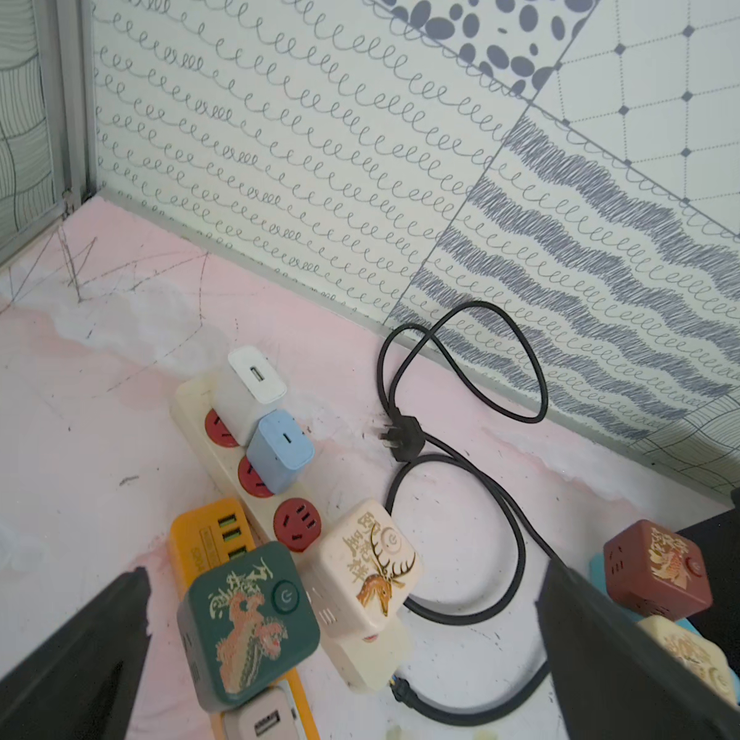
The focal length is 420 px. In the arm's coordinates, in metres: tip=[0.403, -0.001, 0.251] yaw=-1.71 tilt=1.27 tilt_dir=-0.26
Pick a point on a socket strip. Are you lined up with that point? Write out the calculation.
Socket strip: at (190, 402)
Where the gripper would land if it went straight down: (238, 699)
Error right in the image ~ -0.063 m
Error up in the image ~ 0.182 m
Image right, in the arm's axes = (cos(yaw), sin(yaw)) = (cos(-1.71), sin(-1.71)) = (-0.139, -0.990)
Image up, in the arm's axes = (-sin(yaw), cos(yaw)) = (0.990, -0.139)
Move = error right * image right + error up * image up = -0.063 * (-0.139, -0.990) + 0.182 * (0.990, -0.139) = (0.189, 0.037) m
New position = tip + move = (0.403, -0.001) + (0.189, 0.037) = (0.592, 0.036) m
Length of the move = sqrt(0.189**2 + 0.037**2) = 0.193 m
Lined up (within 0.02 m)? 0.193 >= 0.02, so no
